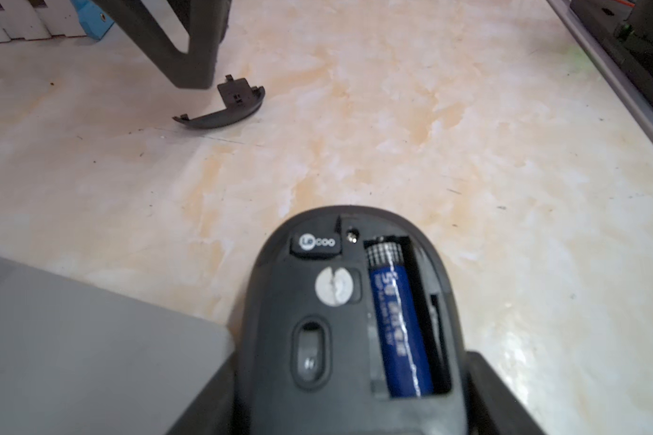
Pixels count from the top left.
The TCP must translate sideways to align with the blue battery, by one centimetre right.
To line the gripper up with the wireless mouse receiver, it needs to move one centimetre left.
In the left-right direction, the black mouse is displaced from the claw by one centimetre left.
